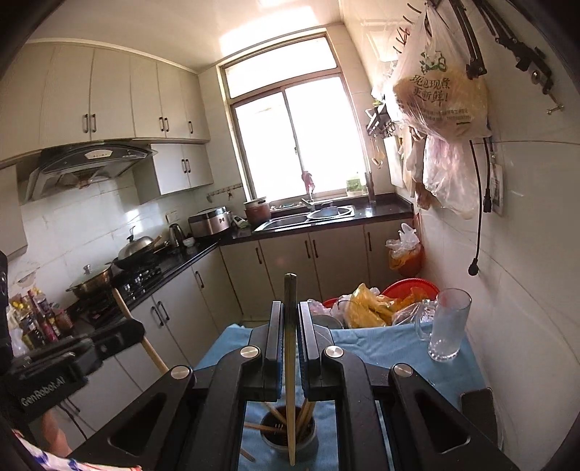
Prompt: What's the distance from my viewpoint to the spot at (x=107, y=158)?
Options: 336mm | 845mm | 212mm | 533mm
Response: 845mm

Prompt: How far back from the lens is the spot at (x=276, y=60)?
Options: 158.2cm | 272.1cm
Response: 158.2cm

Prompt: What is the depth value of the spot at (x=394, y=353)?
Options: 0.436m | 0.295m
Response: 0.436m

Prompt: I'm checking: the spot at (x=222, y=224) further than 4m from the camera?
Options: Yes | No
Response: No

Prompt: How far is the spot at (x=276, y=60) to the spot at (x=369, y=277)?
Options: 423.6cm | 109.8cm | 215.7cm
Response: 215.7cm

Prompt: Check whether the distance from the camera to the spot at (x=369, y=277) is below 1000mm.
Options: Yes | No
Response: No

